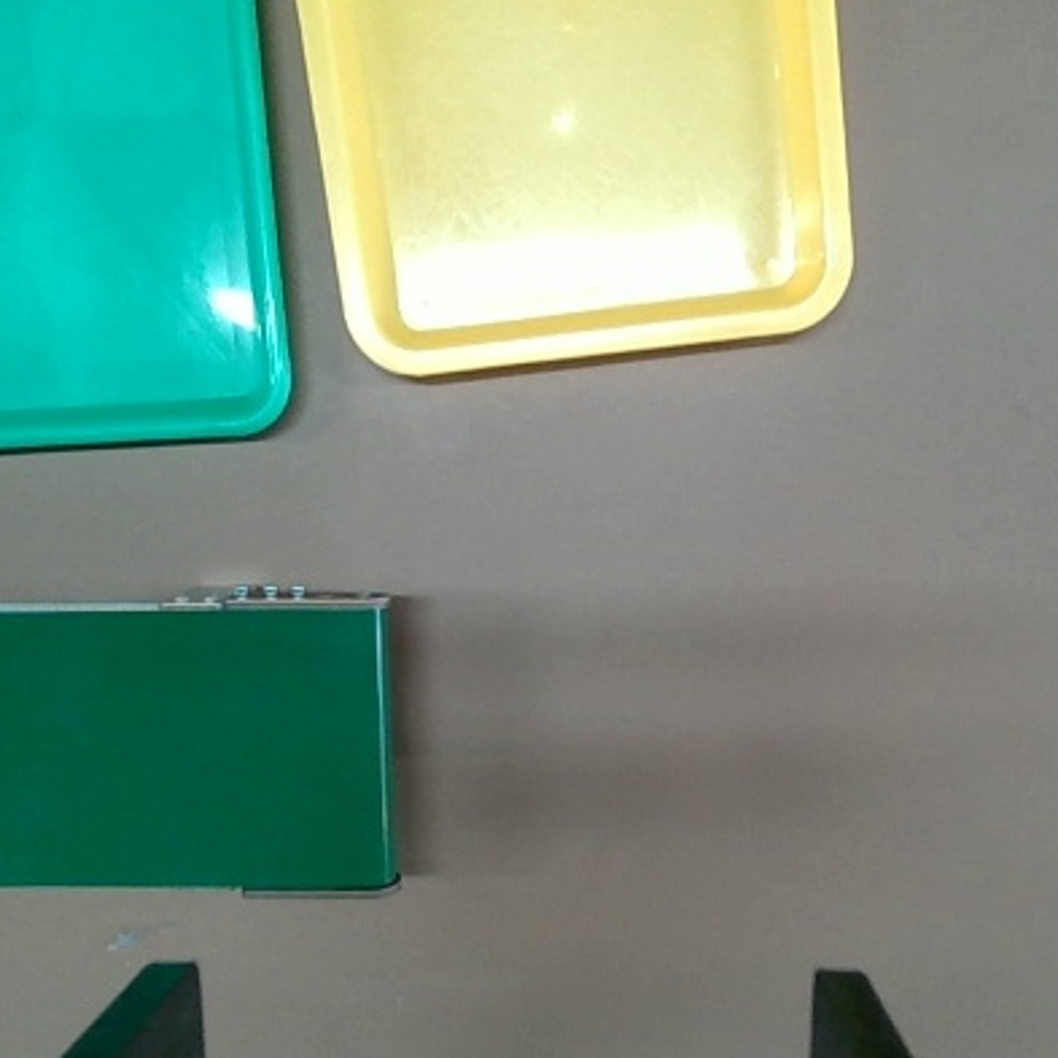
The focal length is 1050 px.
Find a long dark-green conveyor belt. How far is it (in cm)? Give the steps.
Pixel: (44, 747)
Edges: (59, 607), (59, 887)
Span in pixels = 887 − 607 = 280 px
True span ≈ 15.0 cm
Distance from the camera = focal length × true span ÷ span in pixels = 1050 × 15.0 ÷ 280 = 56.2 cm
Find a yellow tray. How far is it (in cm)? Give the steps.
Pixel: (566, 154)
Edges: (323, 174), (844, 136)
Span in pixels = √((844 − 323)² + (174 − 136)²) = 522 px
True span ≈ 26.7 cm
Distance from the camera = focal length × true span ÷ span in pixels = 1050 × 26.7 ÷ 522 = 53.7 cm
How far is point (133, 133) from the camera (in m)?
0.55
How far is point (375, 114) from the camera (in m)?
0.55
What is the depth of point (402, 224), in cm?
55.6
